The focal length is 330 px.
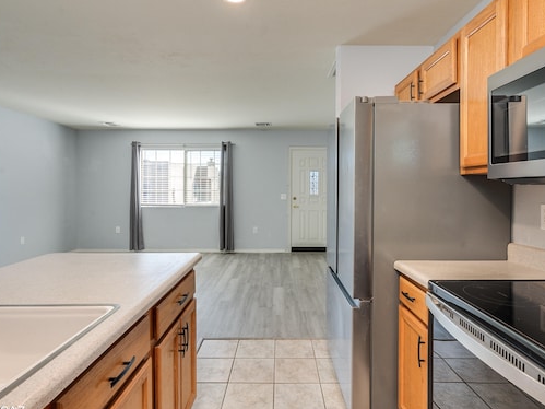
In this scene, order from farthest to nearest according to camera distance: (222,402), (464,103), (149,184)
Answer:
(149,184)
(222,402)
(464,103)

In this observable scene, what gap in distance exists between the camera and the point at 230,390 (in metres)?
2.05

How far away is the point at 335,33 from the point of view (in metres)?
2.42

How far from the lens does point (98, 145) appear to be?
21.5 ft

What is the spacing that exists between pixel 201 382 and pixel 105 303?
1361 millimetres

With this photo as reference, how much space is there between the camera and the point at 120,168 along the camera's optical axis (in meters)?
6.56

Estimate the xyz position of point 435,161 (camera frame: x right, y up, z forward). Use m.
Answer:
(0.83, 0.22, 1.64)

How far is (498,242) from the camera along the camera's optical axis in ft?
5.43

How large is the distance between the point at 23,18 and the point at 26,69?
1232 millimetres

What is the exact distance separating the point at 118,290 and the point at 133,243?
5658 mm

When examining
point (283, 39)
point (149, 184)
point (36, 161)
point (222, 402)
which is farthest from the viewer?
point (149, 184)

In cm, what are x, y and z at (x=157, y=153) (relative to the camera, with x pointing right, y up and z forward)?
(-229, 102, 655)

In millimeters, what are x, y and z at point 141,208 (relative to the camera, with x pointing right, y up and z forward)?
(-2586, -71, 6517)

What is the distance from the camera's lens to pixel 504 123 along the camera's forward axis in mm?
1259

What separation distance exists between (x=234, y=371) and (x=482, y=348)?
68.0 inches

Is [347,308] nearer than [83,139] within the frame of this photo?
Yes

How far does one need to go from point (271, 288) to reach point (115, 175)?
426 cm

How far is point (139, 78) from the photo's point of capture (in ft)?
11.5

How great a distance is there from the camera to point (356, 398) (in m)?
1.69

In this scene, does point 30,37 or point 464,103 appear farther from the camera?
point 30,37

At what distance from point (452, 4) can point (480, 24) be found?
0.77 m

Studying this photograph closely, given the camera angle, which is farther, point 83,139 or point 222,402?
point 83,139

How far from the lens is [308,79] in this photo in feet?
11.4
